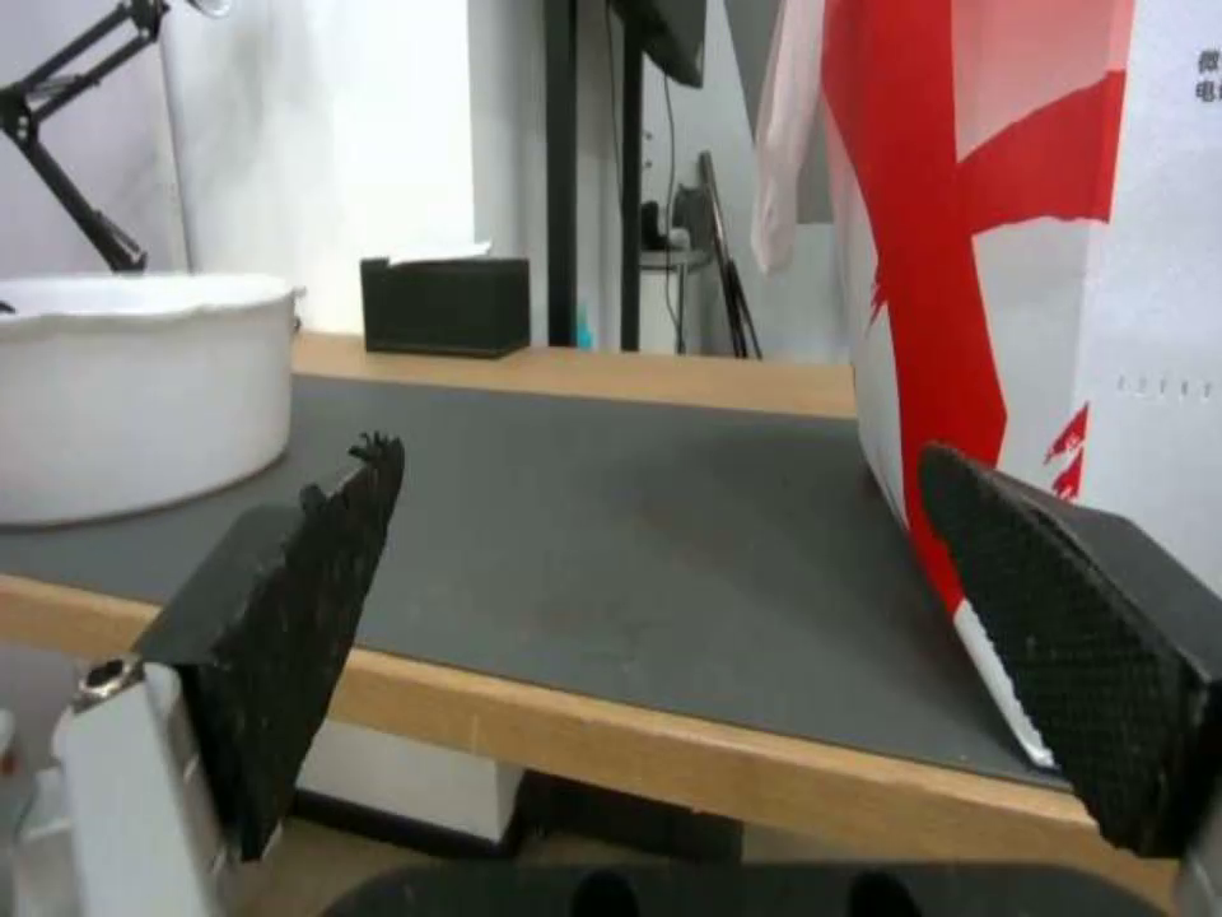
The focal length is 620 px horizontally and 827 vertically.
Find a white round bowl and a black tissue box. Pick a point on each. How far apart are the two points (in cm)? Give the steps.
White round bowl: at (147, 386), depth ≈ 37.1 cm
Black tissue box: at (465, 307), depth ≈ 81.6 cm
Difference in the image plane ≈ 14.2 cm
Depth difference = 81.6 - 37.1 = 44.5 cm
Straight-line distance = √(difference in the image plane² + depth difference²) = √(14.2² + 44.5²) = 46.7 cm
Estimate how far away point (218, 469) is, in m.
0.42
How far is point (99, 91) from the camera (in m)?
0.99
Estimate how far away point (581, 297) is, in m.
1.27
